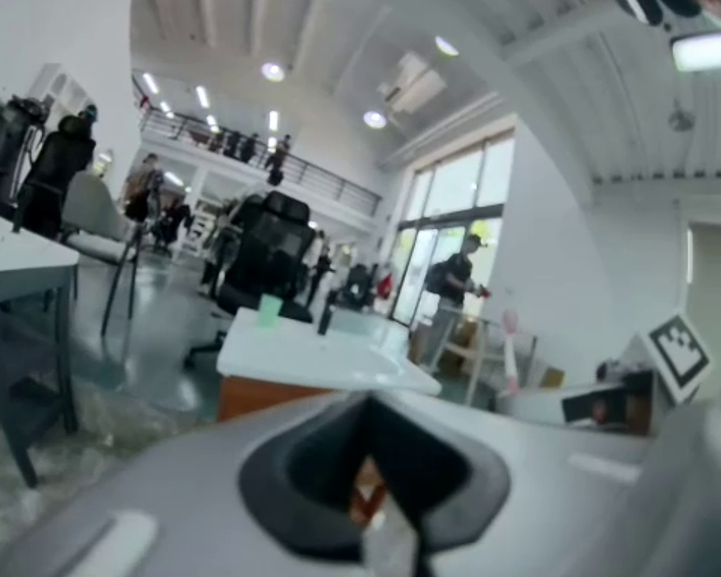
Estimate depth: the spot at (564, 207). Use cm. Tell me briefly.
Its depth is about 212 centimetres.

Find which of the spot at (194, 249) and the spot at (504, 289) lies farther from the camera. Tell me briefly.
I'd go with the spot at (194, 249).

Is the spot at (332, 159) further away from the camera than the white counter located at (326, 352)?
yes

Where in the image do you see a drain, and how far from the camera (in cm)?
I can't spot any drain.

